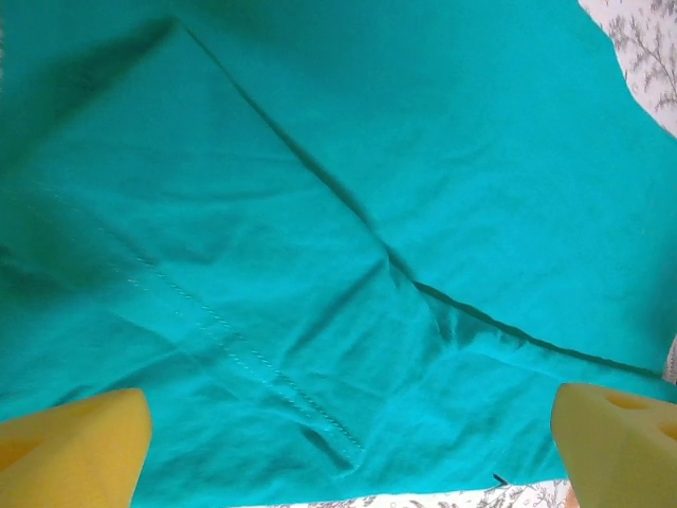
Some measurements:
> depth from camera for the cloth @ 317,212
approximately 17.0 centimeters
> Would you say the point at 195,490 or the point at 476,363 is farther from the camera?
the point at 476,363
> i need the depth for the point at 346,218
approximately 17.8 centimeters
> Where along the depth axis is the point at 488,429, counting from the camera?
approximately 26.6 centimeters
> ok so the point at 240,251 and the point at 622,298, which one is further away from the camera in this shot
the point at 622,298
